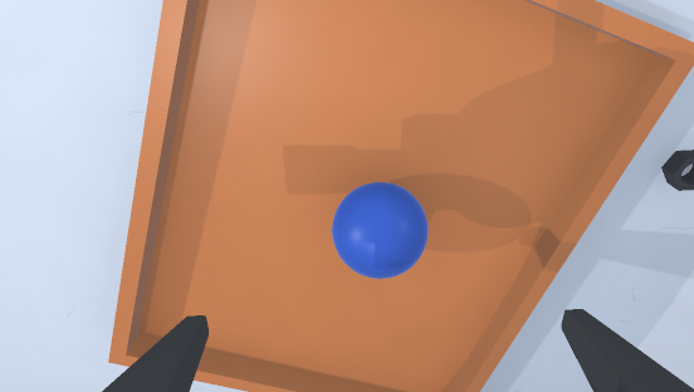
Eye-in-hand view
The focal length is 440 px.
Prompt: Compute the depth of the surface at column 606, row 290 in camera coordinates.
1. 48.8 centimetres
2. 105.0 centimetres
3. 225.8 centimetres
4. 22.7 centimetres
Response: 4.

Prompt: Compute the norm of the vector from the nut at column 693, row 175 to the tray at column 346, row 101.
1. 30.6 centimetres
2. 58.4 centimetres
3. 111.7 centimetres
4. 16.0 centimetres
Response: 4.

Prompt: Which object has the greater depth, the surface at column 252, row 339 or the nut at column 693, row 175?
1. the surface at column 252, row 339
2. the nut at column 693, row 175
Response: 1.

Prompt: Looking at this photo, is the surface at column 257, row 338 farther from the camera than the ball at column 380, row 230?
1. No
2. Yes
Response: 2.

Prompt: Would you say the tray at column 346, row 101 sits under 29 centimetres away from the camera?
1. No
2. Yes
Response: 2.

